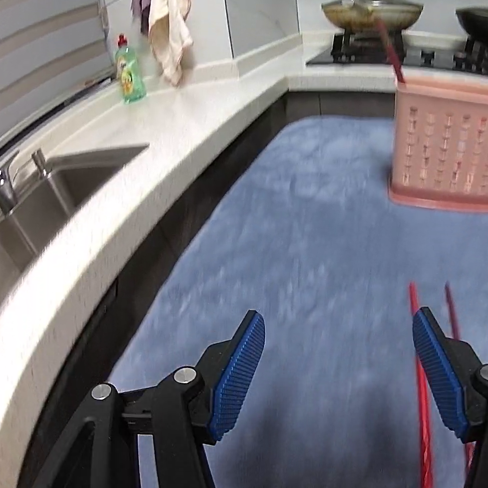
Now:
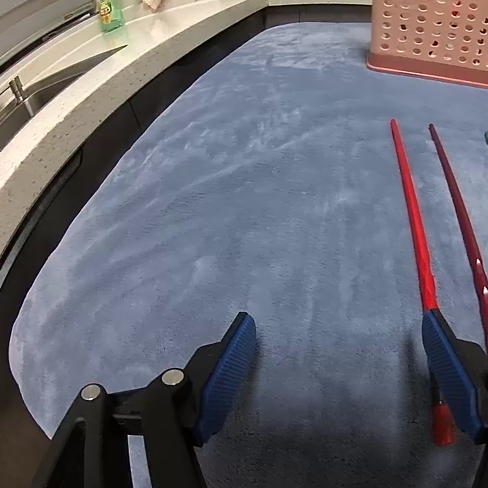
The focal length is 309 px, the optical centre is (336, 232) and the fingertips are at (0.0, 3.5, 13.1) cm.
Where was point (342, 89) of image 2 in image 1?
[364, 235]
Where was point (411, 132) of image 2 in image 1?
[428, 295]
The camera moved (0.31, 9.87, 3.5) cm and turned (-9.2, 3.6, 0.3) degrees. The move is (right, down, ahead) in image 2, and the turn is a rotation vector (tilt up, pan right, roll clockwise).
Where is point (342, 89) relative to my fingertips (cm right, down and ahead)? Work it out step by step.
In image 1: (364, 235)
Lens distortion: too large to triangulate
Estimated depth ≈ 29.8 cm
Right of the camera ≈ 0.6 cm
Down from the camera ≈ -15.0 cm
Offset = (right, down, depth) − fingertips = (0.6, -15.0, 29.8) − (0.0, 3.5, 13.1) = (0.6, -18.5, 16.7) cm
Between the fingers? no
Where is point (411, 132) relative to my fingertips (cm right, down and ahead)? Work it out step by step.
In image 1: (428, 295)
Lens distortion: too large to triangulate
Estimated depth ≈ 24.8 cm
Right of the camera ≈ 6.4 cm
Down from the camera ≈ -8.5 cm
Offset = (right, down, depth) − fingertips = (6.4, -8.5, 24.8) − (0.0, 3.5, 13.1) = (6.4, -12.0, 11.7) cm
Between the fingers? no
